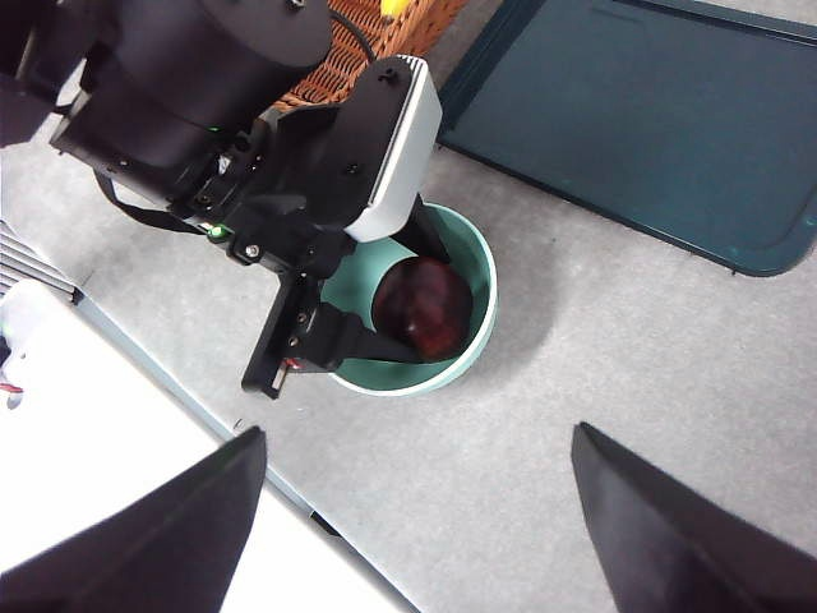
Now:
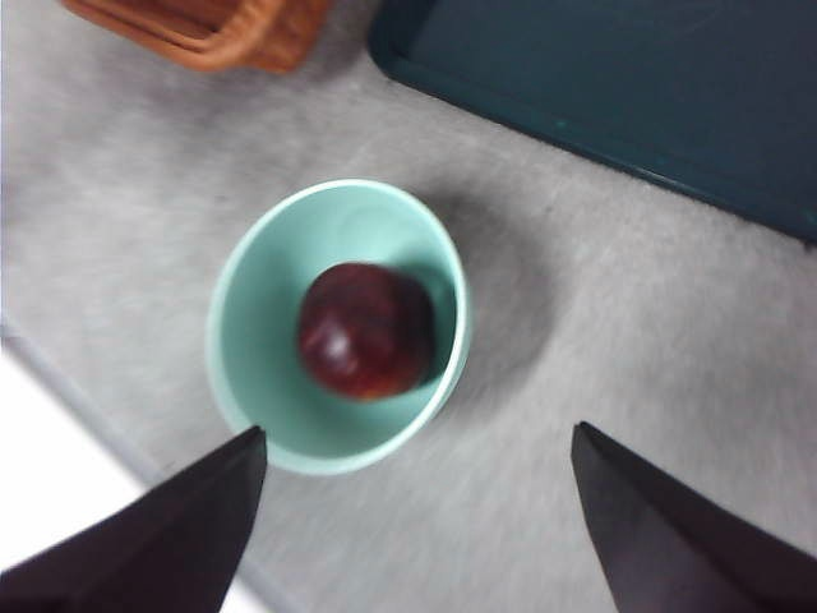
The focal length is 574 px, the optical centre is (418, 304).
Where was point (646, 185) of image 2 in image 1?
[624, 227]
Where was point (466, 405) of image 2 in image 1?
[486, 374]
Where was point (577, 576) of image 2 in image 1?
[562, 498]
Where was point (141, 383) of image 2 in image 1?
[221, 357]
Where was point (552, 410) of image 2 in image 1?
[549, 379]
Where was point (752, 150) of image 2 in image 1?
[697, 206]
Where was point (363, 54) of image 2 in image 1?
hidden
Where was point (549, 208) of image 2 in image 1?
[554, 239]
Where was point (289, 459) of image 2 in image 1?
[360, 388]
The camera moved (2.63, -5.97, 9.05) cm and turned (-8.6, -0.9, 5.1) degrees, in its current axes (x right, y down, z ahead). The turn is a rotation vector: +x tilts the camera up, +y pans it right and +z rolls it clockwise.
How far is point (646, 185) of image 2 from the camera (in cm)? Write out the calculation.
In image 1: (624, 227)
Lens distortion: small
Corrected for the turn = (624, 227) rotated by (8.6, 0.9, -5.1) degrees = (630, 117)
Parallax in y = 117 - 185 = -68 px
Pixels from centre = 117 - 304 = -187 px
Depth = (focal length * move down - pixels from centre * move ahead) / parallax = (574 * (-5.97) - (-187) * 9.05) / (-68) = (-3426.78 - (-1692.35)) / (-68) = -1734.43 / (-68) = 25.5 cm
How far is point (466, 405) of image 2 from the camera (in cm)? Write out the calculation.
In image 1: (486, 374)
Lens distortion: small
Corrected for the turn = (486, 374) rotated by (8.6, 0.9, -5.1) degrees = (497, 281)
Parallax in y = 281 - 405 = -124 px
Pixels from centre = 281 - 304 = -23 px
Depth = (focal length * move down - pixels from centre * move ahead) / parallax = (574 * (-5.97) - (-23) * 9.05) / (-124) = (-3426.78 - (-208.15)) / (-124) = -3218.63 / (-124) = 26.0 cm
